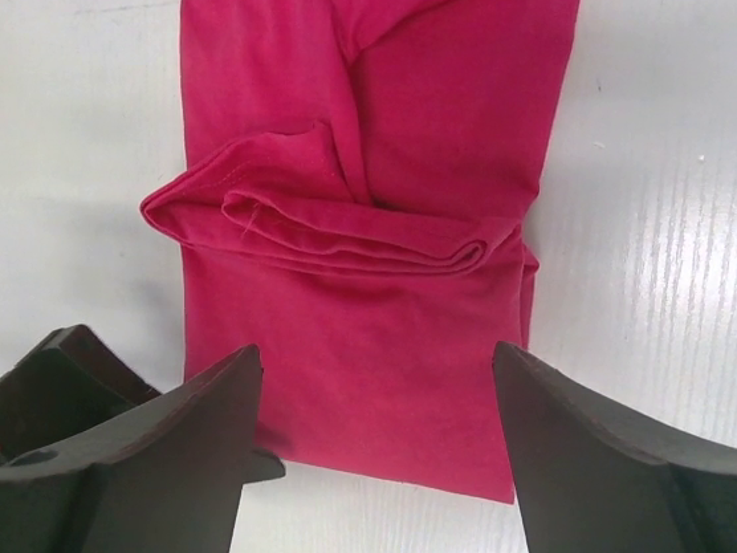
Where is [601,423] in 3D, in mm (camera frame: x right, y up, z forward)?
(39, -25, 85)

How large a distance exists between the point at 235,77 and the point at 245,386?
188 mm

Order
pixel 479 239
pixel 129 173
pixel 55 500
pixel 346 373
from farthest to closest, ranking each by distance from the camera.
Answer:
1. pixel 129 173
2. pixel 346 373
3. pixel 479 239
4. pixel 55 500

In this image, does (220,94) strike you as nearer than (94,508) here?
No

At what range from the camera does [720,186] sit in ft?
0.693

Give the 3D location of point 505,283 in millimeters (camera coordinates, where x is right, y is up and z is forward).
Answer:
(61, -3, 232)

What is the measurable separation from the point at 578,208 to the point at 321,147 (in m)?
0.118

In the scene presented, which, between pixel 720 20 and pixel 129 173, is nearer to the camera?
pixel 720 20

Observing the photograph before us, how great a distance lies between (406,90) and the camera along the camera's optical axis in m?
0.241

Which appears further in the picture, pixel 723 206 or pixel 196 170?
pixel 196 170

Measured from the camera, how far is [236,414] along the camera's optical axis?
12.4 centimetres

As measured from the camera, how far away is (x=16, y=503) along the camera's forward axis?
5.1 centimetres

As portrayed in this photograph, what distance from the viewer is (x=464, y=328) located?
9.61 inches

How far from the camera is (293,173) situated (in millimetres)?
253

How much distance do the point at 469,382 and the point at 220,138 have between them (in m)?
0.181

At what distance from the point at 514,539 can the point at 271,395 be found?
0.157 m

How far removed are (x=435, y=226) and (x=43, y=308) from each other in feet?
0.976

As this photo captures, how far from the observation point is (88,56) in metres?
0.319

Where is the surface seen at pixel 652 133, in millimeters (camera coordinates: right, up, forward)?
(119, 60, 217)

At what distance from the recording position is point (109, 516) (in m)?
0.067

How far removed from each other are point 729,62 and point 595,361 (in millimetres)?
133

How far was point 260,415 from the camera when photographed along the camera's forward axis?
11.31 inches

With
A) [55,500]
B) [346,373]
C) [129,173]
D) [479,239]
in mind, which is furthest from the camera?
[129,173]
